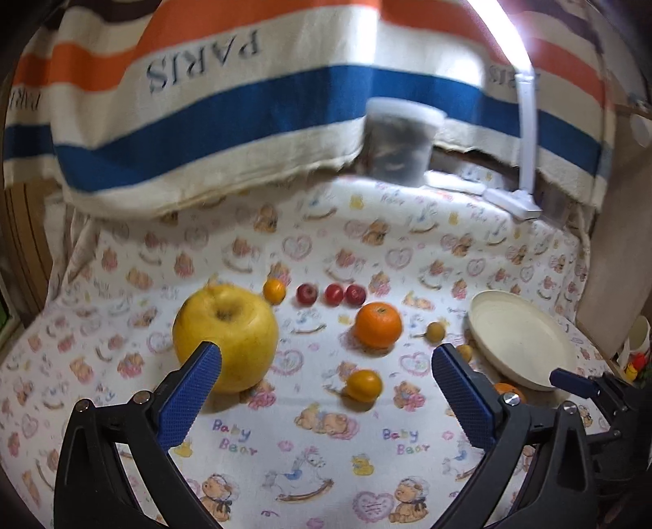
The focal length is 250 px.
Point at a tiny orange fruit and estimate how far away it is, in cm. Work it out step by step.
Position in the image: (379, 326)
Edge pixels: (372, 347), (384, 303)
Size in pixels = sqrt((384 - 372)**2 + (347 - 303)**2) = 46 px
True size ~ 4.6 cm
Depth = focal length * true size / size in pixels = 250 * 4.6 / 46 = 25.0 cm
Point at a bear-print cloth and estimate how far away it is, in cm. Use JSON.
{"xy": [279, 454], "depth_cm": 14.3}
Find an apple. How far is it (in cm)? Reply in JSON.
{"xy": [229, 316], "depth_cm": 17.2}
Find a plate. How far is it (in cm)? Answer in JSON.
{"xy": [517, 337], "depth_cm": 26.4}
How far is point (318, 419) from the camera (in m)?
0.17
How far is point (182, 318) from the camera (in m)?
0.16
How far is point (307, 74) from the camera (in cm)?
18.7
